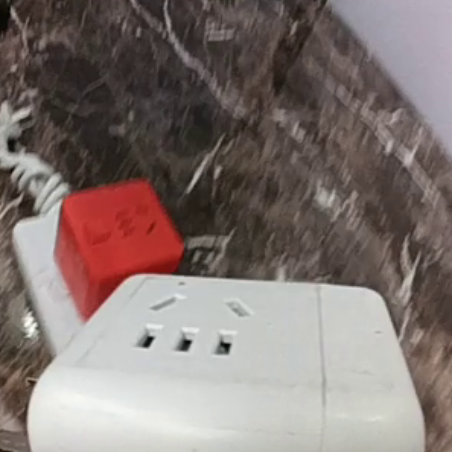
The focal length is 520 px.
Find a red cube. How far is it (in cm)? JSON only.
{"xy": [116, 233], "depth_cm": 29.9}
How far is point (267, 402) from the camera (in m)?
0.07
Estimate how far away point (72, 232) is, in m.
0.29
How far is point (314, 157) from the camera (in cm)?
53.6
